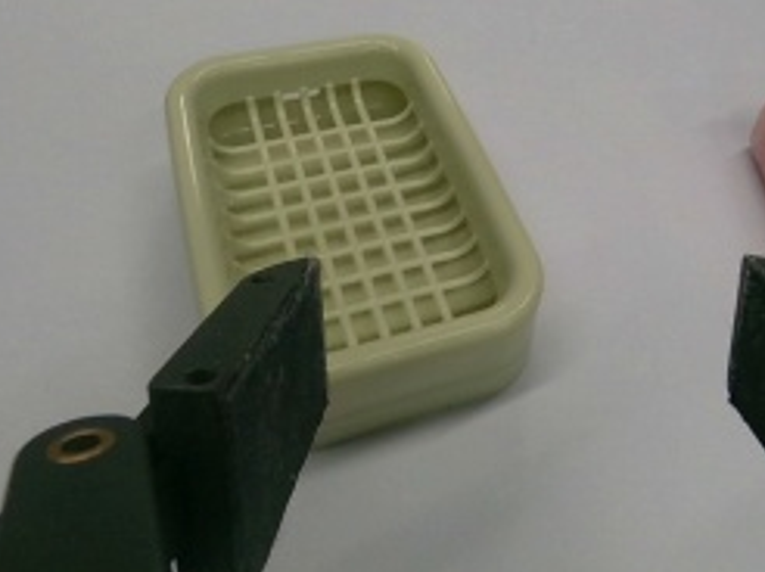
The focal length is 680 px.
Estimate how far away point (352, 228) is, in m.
0.20
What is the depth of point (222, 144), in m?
0.21
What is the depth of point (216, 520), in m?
0.07
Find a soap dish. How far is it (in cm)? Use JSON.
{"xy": [331, 160], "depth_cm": 21.3}
